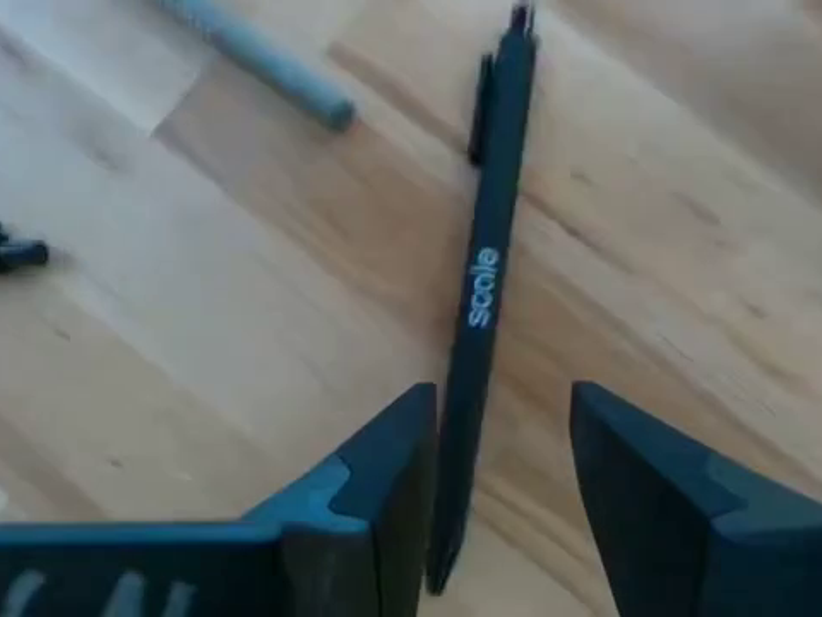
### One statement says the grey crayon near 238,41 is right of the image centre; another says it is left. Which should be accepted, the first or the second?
the second

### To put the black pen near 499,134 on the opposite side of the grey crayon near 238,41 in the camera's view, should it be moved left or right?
left

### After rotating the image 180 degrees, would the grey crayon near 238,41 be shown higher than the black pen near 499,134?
no

